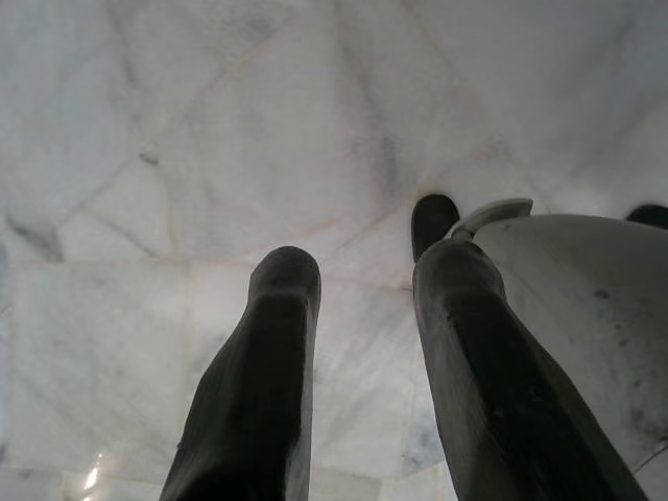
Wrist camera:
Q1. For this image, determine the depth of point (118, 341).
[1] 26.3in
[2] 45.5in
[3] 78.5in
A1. 1

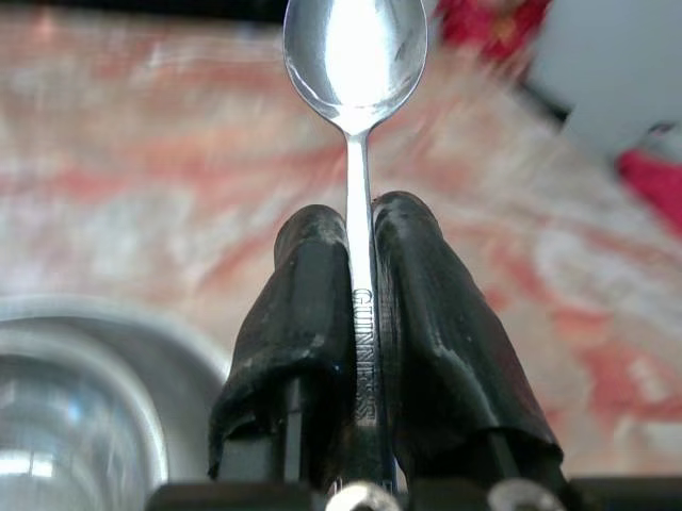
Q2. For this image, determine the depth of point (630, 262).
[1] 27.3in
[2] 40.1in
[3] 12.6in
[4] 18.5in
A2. 3

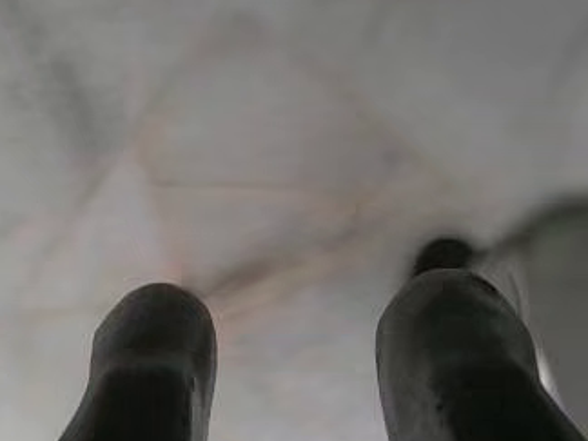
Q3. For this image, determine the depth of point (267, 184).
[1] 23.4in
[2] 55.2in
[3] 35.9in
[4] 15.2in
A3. 1

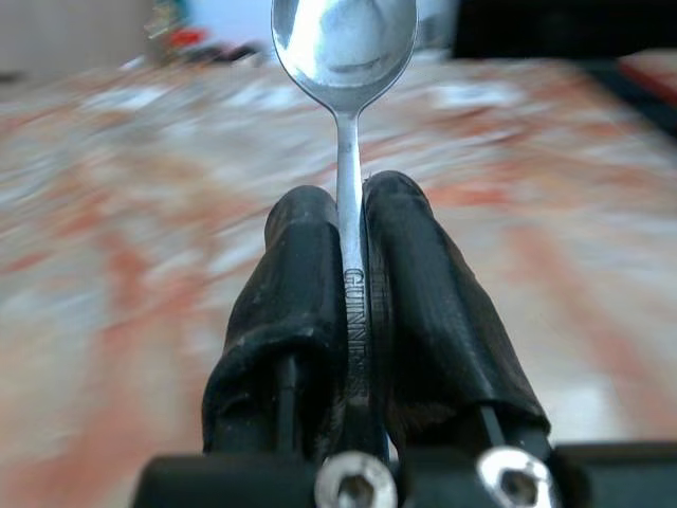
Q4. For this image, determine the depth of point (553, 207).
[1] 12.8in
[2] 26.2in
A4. 1

